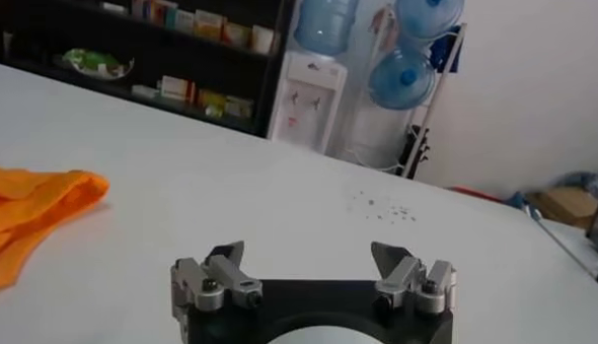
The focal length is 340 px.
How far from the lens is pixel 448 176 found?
203.5cm

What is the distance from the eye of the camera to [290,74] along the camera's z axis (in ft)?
4.957

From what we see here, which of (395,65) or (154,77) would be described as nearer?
(395,65)

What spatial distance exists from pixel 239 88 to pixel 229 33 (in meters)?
0.297

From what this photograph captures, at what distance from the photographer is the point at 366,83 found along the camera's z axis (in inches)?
61.68

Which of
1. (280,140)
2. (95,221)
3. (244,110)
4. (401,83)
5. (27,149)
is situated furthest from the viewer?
(244,110)

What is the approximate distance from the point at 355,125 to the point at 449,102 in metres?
0.525

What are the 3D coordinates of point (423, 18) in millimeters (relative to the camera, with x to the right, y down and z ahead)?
(501, -617, 1357)

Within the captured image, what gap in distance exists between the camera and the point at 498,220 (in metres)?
0.625

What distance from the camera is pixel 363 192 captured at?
587mm

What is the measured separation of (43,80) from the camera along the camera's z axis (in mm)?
682

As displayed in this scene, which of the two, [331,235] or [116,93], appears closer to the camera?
[331,235]

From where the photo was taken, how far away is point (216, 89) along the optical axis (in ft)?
6.291

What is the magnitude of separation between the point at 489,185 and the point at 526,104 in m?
0.499

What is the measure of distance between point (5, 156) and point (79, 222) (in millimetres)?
174

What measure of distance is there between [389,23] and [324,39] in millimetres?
288

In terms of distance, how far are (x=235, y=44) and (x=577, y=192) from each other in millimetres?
2003

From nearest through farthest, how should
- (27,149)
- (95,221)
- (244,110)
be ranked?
(95,221), (27,149), (244,110)

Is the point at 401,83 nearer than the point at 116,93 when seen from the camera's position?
Yes

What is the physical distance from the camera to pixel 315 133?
1650 millimetres

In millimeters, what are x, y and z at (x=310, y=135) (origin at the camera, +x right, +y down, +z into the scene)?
(57, -179, 1656)

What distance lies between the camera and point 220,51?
6.008 ft

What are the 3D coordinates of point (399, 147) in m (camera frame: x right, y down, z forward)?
(0.590, -0.142, 1.978)
